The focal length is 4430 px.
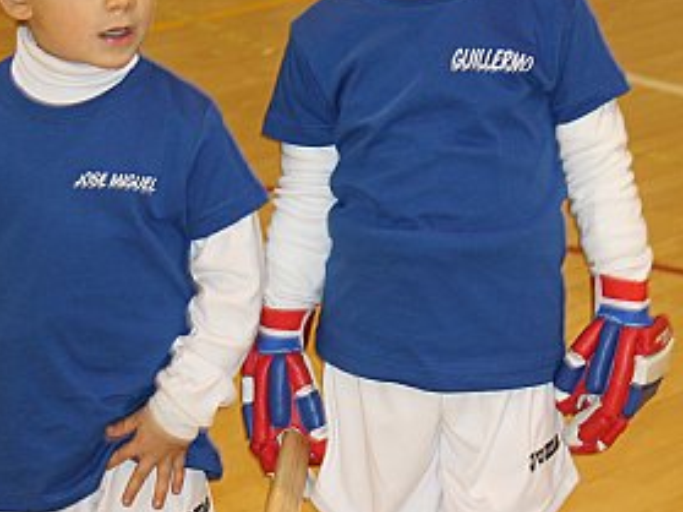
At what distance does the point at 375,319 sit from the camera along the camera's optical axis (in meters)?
5.21

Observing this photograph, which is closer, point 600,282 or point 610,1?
point 600,282

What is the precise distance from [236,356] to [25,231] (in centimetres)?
28

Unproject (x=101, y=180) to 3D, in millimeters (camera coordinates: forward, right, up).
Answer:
(5015, -272, 86)

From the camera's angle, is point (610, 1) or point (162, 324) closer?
point (162, 324)

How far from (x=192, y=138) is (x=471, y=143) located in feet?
1.09

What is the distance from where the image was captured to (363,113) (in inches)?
203

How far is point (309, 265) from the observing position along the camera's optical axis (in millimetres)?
5305

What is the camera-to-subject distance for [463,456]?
208 inches

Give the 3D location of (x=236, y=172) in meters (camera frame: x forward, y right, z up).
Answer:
(5.08, -0.12, 0.10)

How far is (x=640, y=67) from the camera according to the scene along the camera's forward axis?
13.7 metres

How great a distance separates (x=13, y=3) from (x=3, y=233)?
27cm

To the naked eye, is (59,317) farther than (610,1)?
No

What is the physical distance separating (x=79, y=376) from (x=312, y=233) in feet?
1.18

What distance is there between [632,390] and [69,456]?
2.19 ft

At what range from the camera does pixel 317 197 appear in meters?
5.30

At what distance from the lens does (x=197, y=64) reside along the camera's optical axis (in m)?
13.7

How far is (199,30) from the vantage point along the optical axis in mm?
14541

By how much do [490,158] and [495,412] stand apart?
12.8 inches

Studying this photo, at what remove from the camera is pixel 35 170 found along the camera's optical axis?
504cm

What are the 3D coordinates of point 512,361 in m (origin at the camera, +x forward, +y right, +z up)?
(5.21, 0.20, -0.12)
